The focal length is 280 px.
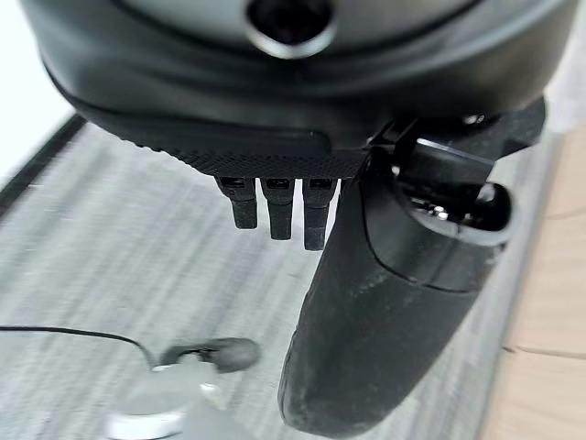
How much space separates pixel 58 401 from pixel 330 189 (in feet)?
2.213

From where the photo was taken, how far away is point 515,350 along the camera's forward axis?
75.2cm

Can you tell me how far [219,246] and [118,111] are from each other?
61.5cm

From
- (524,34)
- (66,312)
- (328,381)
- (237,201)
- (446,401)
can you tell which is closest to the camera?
(524,34)

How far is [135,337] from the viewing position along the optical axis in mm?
555

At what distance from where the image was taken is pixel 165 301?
585 millimetres

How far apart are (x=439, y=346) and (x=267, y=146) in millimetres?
63

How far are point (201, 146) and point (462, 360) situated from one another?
96.1 centimetres

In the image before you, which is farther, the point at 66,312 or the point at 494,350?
the point at 494,350

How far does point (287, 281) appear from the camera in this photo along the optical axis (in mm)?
674

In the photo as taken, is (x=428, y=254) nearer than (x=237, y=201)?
Yes

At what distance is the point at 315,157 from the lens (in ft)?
0.222

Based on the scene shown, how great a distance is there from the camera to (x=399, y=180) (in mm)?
61

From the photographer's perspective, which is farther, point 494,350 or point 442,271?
point 494,350

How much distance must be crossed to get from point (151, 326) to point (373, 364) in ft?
2.029

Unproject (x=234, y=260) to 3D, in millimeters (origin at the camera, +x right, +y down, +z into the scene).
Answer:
(-167, 69, 646)

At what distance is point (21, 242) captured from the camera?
1.752ft

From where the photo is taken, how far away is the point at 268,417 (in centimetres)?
59.9

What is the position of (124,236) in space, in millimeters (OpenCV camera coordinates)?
(-386, 13, 589)

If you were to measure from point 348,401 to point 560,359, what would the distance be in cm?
86.5

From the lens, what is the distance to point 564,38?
1.66 inches

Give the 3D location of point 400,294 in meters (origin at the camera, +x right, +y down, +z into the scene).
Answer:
(0.020, 0.014, 0.061)

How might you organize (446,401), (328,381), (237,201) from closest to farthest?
(328,381)
(237,201)
(446,401)
